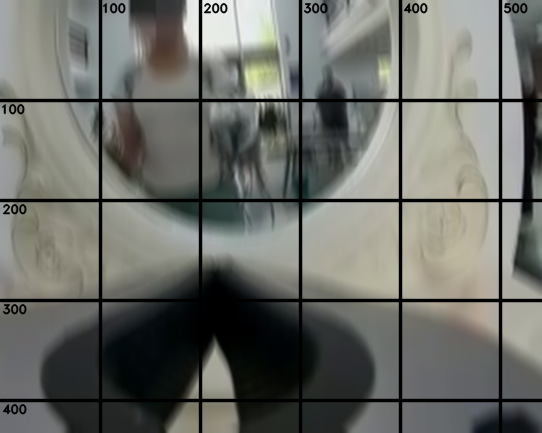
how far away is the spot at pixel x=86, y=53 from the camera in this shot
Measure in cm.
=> Roughly 24.4 centimeters from the viewpoint.
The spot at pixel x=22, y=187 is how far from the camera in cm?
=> 26.3 centimeters or so.
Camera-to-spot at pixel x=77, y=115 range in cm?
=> Roughly 25.7 centimeters.
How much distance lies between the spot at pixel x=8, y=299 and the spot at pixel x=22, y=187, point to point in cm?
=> Roughly 18.8 centimeters in a straight line.
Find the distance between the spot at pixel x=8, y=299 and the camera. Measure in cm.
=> 30.6 centimeters or so.
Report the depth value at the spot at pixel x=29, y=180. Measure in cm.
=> 25.7 centimeters, roughly.
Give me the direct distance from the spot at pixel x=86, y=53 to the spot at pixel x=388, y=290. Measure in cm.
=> Somewhere around 49.0 centimeters.
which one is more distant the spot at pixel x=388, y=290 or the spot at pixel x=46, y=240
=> Looks like the spot at pixel x=388, y=290.
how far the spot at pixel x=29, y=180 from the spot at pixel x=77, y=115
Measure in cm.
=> Roughly 10.5 centimeters in a straight line.
